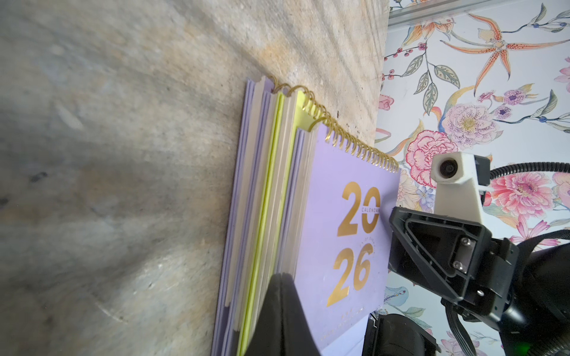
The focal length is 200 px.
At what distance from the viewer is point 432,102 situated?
0.599 m

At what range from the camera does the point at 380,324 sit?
341 mm

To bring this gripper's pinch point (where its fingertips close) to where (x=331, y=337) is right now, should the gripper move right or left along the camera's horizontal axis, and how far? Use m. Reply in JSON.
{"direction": "right", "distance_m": 0.035}

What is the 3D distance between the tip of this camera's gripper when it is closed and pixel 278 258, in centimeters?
1.3

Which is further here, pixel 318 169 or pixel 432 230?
pixel 432 230

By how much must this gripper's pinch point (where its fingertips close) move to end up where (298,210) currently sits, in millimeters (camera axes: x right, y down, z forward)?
(8, -32, 9)

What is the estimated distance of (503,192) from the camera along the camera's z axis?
50.7 cm

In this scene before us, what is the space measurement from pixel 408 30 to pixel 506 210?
0.564 metres

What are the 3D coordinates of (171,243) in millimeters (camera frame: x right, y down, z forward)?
(-55, 32, 99)

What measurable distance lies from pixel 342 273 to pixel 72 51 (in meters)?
0.170

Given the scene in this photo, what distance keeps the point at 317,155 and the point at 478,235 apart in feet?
0.554

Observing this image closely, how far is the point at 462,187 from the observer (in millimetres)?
207

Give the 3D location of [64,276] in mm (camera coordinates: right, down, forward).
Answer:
(-74, 33, 68)

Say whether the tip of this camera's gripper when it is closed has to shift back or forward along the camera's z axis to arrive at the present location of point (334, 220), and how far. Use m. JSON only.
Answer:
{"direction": "forward", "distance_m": 0.032}

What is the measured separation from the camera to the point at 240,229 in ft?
0.400

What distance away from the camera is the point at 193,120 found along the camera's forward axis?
4.03 inches

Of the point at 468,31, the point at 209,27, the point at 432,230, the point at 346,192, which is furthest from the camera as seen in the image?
the point at 468,31

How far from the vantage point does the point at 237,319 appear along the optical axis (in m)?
0.116

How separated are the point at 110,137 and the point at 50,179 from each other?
2.1 cm

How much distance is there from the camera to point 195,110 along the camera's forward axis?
0.103 meters

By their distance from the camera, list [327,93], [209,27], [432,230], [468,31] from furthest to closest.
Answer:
1. [468,31]
2. [327,93]
3. [432,230]
4. [209,27]

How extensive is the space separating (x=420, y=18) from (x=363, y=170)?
750 millimetres

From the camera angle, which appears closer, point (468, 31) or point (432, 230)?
point (432, 230)

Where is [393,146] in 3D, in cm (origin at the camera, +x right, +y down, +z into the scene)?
(35.9, -8.1, 64.3)

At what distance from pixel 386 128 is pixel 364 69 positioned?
312mm

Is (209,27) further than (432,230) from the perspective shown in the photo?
No

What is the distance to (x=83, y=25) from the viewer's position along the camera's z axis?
0.066 meters
